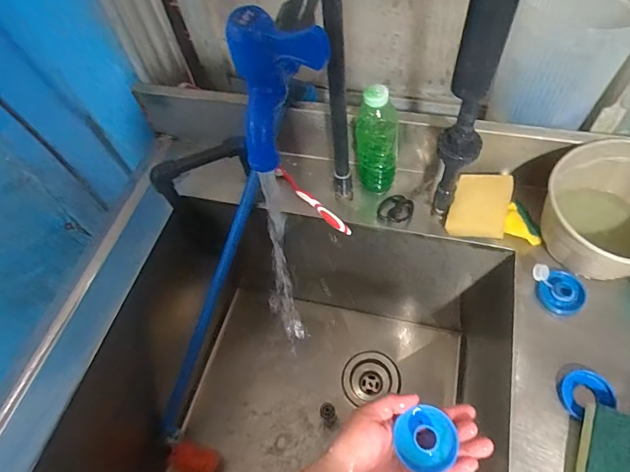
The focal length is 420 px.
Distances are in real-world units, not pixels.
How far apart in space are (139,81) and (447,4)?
52.0 centimetres

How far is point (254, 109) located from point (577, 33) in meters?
0.393

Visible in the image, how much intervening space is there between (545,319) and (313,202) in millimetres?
359

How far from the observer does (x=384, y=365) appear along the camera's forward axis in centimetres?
86.5

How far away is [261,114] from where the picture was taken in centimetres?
25.2

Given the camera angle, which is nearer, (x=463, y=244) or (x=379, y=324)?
(x=463, y=244)

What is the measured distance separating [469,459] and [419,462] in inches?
1.69

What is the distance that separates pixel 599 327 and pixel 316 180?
46.4 cm

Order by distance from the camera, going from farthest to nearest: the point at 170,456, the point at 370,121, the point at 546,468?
1. the point at 170,456
2. the point at 370,121
3. the point at 546,468

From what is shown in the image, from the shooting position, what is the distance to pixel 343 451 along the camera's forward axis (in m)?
0.351

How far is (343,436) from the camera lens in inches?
14.09

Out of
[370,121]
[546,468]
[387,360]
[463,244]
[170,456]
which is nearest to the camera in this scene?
[546,468]

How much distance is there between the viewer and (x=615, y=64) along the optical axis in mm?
468

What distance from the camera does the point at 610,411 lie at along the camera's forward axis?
1.372 feet

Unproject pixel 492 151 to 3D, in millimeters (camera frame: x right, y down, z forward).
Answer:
(326, -155, 747)

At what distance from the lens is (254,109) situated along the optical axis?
24.9 cm

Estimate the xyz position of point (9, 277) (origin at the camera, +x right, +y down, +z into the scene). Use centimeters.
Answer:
(-54.8, 7.4, 77.6)

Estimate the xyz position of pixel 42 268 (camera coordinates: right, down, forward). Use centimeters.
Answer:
(-52.1, 6.3, 82.2)

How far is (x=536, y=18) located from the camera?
0.465 m

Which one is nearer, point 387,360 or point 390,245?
point 390,245

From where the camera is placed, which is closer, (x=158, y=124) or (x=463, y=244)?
(x=463, y=244)

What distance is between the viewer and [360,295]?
0.863 metres

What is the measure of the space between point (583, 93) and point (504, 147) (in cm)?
23.2
